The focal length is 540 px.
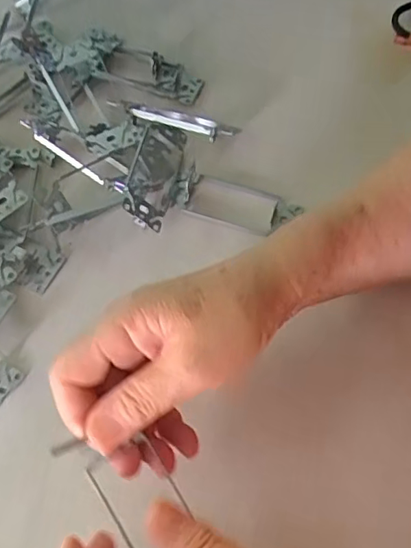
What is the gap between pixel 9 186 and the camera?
412mm

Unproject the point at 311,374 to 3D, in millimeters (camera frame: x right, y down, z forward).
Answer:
(71, 67, 347)

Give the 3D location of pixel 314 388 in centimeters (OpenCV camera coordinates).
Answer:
(7.2, 7.6, 34.5)

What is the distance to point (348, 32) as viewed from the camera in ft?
1.823

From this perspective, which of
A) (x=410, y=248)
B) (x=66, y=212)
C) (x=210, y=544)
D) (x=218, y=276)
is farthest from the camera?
(x=66, y=212)

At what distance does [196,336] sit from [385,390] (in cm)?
15.4

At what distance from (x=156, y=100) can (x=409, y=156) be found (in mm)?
217

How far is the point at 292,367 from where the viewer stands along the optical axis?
348mm

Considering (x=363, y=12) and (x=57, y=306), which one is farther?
(x=363, y=12)

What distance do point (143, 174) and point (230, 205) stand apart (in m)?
0.074

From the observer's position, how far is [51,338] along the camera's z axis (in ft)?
1.260

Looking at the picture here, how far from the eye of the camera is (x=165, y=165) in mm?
437

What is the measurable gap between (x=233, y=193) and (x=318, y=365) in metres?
0.153

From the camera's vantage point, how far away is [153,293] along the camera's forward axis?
0.281 meters

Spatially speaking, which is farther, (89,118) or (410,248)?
(89,118)

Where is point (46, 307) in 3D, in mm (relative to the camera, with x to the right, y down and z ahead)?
(-114, 25, 394)

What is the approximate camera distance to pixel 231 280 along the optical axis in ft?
0.909

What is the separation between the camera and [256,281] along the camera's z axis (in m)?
0.279

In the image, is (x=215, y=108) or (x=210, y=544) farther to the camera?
(x=215, y=108)

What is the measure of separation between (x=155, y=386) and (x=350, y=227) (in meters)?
0.142

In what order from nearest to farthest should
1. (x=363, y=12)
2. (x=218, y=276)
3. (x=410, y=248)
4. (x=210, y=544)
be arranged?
(x=210, y=544) → (x=218, y=276) → (x=410, y=248) → (x=363, y=12)

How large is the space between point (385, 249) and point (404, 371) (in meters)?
0.087

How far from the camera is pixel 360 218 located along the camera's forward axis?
30.9cm
